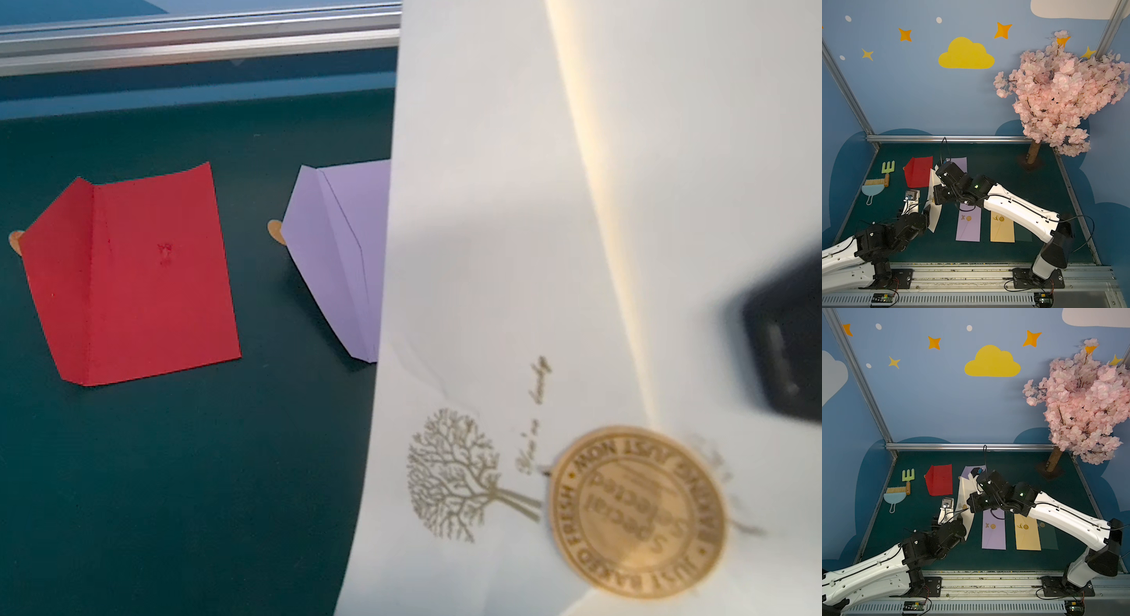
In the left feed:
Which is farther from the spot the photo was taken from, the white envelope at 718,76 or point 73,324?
point 73,324
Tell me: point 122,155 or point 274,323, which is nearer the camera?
point 274,323
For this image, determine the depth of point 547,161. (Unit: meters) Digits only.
0.092
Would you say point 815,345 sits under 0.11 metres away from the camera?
Yes.
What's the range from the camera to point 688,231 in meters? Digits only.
0.083
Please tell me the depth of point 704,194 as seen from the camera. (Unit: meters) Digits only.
0.082
